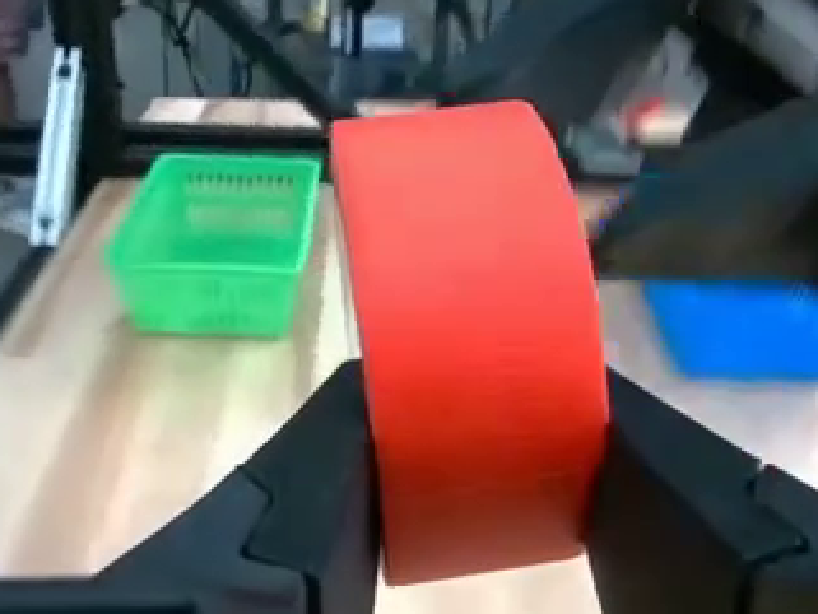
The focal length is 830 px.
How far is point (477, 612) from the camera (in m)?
0.344
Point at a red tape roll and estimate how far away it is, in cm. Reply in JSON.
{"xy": [470, 256], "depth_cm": 8.7}
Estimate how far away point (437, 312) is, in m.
0.085
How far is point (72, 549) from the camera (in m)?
0.358
